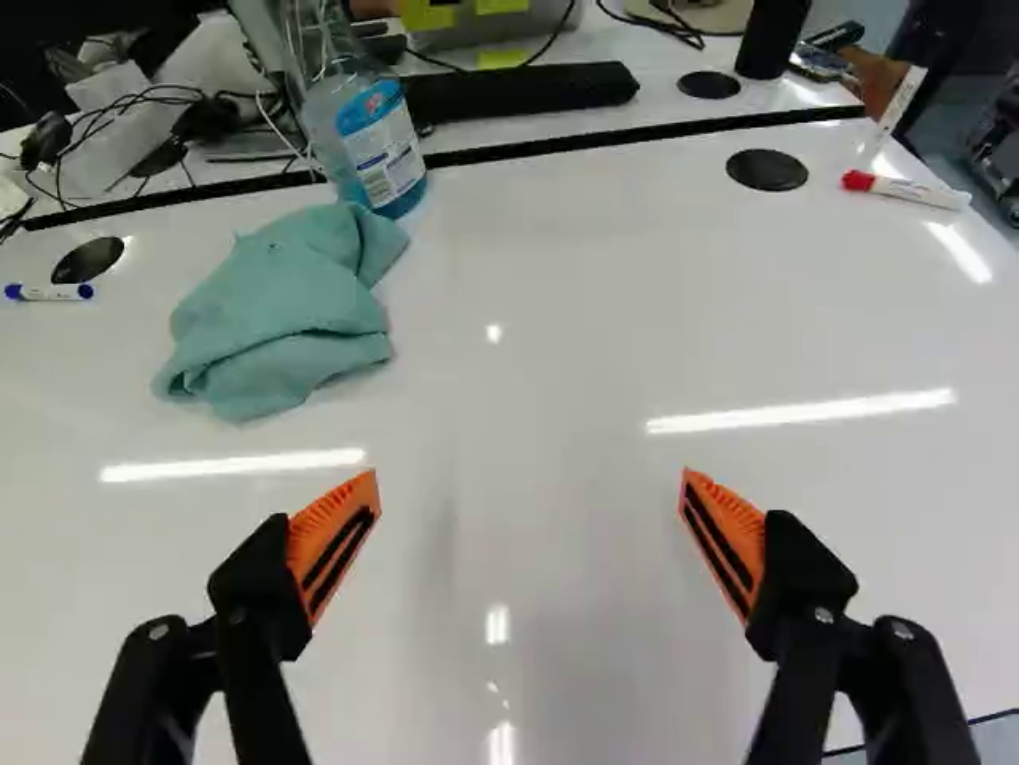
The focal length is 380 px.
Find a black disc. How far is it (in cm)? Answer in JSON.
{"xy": [758, 168], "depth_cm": 44.6}
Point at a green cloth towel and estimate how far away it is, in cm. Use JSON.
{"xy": [284, 319], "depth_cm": 30.2}
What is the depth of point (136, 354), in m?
0.361
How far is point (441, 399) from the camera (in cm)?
31.1
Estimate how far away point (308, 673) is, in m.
0.216
